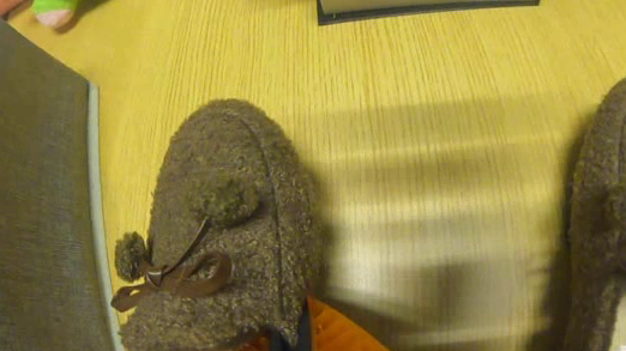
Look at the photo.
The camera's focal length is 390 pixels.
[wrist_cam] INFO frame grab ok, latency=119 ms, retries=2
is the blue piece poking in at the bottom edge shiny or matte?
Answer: it's orange, not blue
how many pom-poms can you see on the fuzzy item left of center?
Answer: There are two pom-poms on it.
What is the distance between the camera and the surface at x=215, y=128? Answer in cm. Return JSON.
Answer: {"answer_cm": 15.5}
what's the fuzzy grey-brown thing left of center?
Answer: a fuzzy slipper
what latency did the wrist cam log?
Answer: 119 ms
